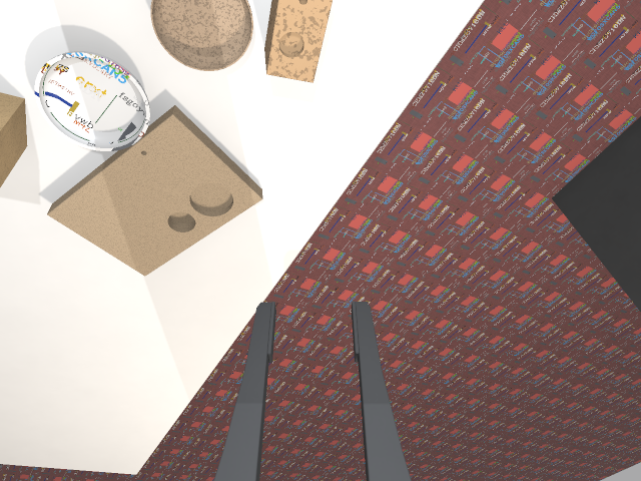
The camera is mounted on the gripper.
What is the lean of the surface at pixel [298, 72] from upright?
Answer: 90 degrees.
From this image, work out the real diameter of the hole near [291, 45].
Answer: 0.7 inches.
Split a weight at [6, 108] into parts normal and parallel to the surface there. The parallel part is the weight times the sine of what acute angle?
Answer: 90 degrees.
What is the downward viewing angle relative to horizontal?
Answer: 46 degrees.
